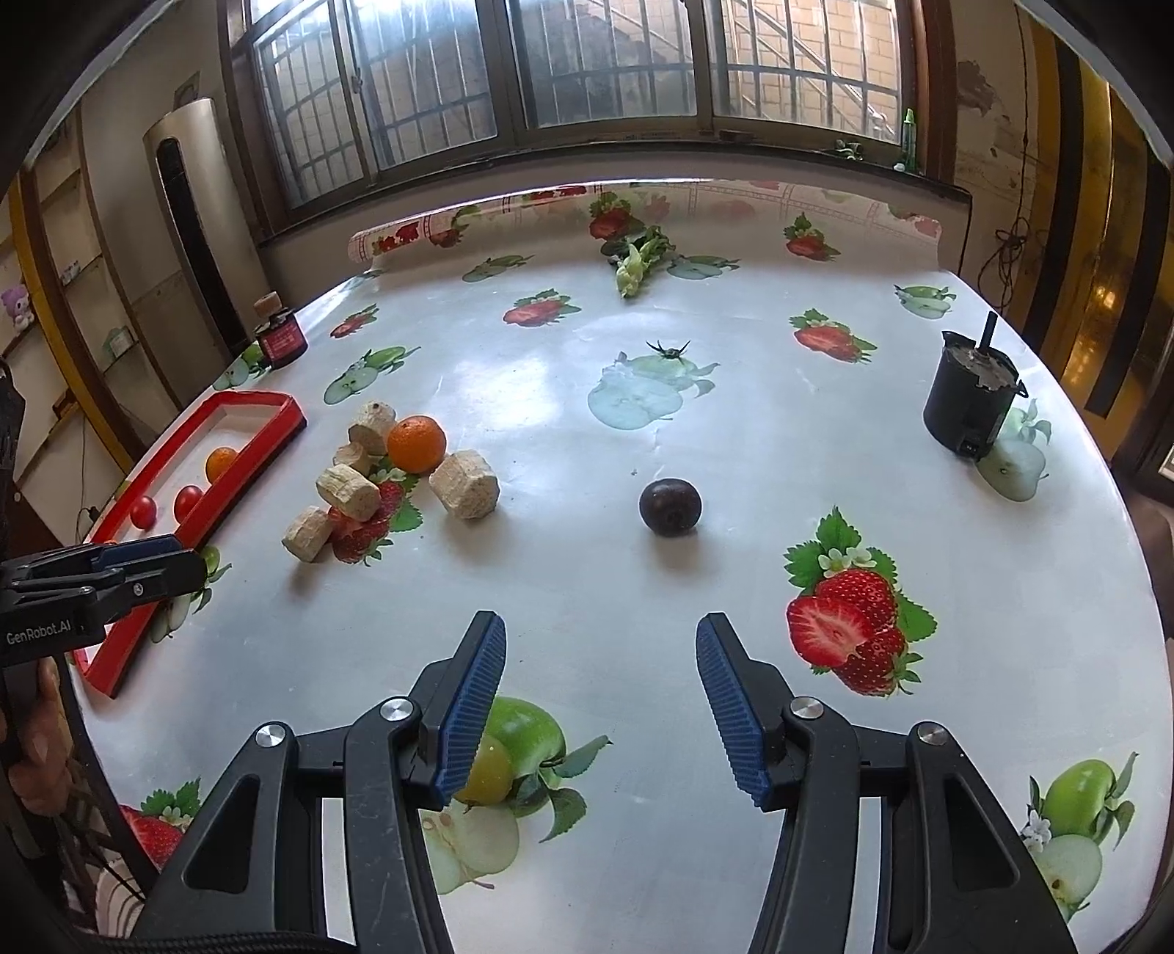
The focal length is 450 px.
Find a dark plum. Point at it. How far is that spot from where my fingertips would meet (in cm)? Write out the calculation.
Where the fingertips would meet: pixel (602, 630), depth ≈ 12.9 cm
Dark plum: pixel (670, 505), depth ≈ 19.9 cm
Forward = object depth - fingertip depth = 19.9 - 12.9 = 7.0 cm
Right of the fingertips ≈ 3.1 cm
Down from the fingertips ≈ -3.7 cm
Straight-line distance = sqrt(forward^2 + right^2 + down^2) = sqrt(7.0^2 + 3.1^2 + (-3.7)^2) = 8.5 cm
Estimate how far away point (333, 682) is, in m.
0.174
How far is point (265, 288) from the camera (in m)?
1.463
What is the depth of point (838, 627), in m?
0.168
